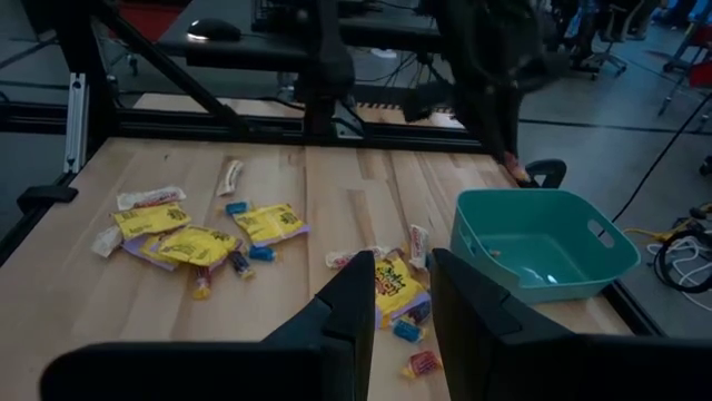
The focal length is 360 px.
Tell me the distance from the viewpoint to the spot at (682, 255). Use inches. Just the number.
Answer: 71.5
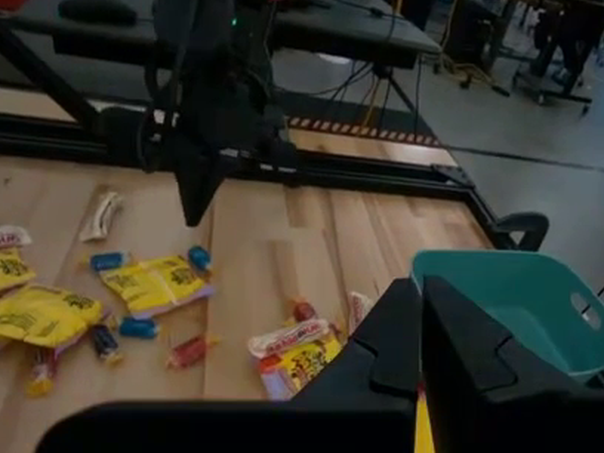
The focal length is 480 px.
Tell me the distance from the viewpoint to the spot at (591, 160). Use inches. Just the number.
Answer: 131.8
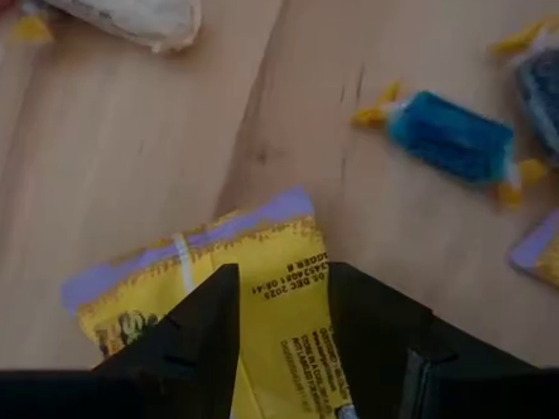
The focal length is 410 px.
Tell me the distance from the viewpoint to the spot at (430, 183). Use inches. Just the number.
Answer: 4.8
